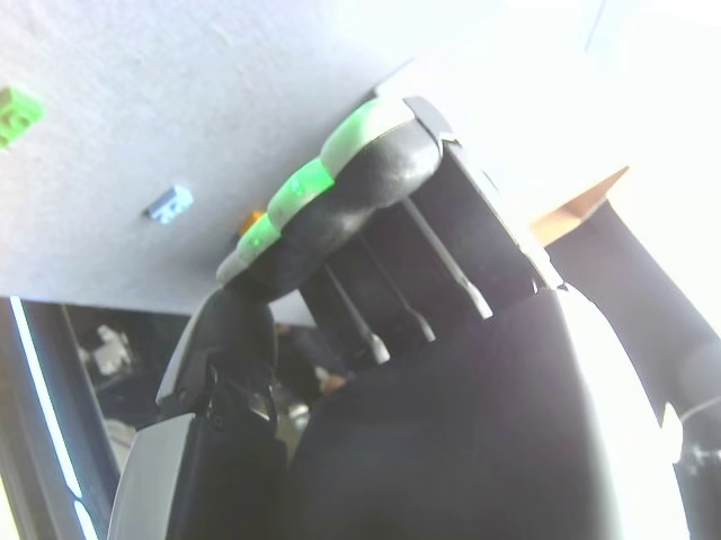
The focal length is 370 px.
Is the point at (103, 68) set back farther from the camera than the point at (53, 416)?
No.
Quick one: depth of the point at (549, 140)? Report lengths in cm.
26.9 centimetres.
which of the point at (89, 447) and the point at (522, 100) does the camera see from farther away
The point at (89, 447).
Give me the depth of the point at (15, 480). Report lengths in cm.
42.0 centimetres.
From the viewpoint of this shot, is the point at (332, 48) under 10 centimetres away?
No.
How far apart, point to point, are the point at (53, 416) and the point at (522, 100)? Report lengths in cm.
68.2 centimetres.
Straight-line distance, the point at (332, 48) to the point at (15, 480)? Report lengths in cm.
58.4 centimetres.
